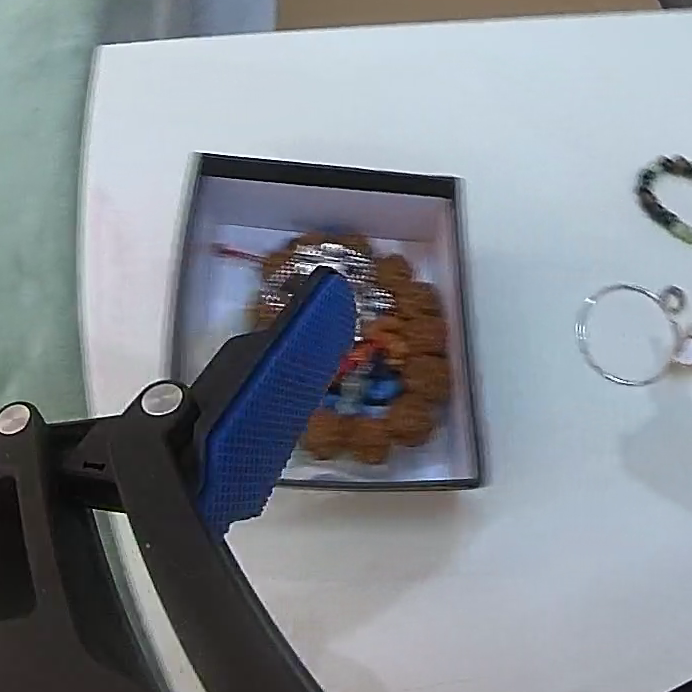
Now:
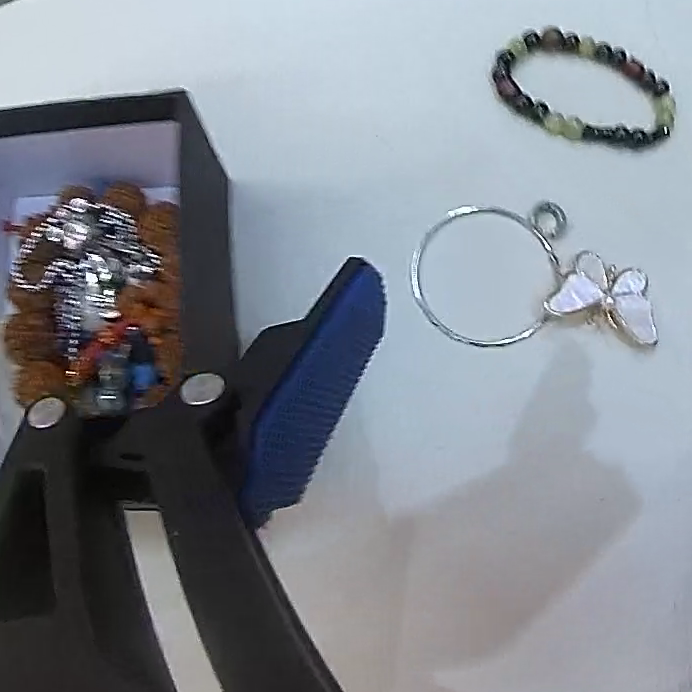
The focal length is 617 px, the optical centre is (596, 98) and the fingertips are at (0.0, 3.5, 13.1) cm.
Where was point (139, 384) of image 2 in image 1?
[379, 395]
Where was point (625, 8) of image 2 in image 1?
out of view
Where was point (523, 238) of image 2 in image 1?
[654, 310]
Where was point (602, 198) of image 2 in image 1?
out of view
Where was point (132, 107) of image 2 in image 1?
[403, 181]
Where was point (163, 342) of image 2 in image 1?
[408, 363]
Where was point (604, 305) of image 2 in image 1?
out of view
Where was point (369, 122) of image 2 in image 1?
[543, 211]
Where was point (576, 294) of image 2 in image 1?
out of view
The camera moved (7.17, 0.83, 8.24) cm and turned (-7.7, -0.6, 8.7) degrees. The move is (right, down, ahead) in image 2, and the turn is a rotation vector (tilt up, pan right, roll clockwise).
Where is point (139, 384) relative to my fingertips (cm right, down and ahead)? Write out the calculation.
Same point in image 1: (379, 395)
Lens distortion: too large to triangulate
Estimated depth ~ 12.8 cm
Right of the camera ~ -13.4 cm
Down from the camera ~ 8.4 cm
Offset = (right, down, depth) - fingertips = (-13.4, 8.4, 12.8) - (0.0, 3.5, 13.1) = (-13.4, 4.9, -0.3) cm
Would the fingertips close on that exact spot? no
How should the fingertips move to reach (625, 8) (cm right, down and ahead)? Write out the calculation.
Same point in image 1: out of view, so can't triangulate
Estimated depth ~ 28.7 cm
Right of the camera = (x - centre x) * depth / focal length = (625 - 596) * 28.7 / 617 = 1.3 cm
Down from the camera = (y - centre y) * depth / focal length = (8 - 98) * 28.7 / 617 = -4.2 cm
Offset = (right, down, depth) - fingertips = (1.3, -4.2, 28.7) - (0.0, 3.5, 13.1) = (1.3, -7.7, 15.6) cm
Would the fingertips close on that exact spot? no
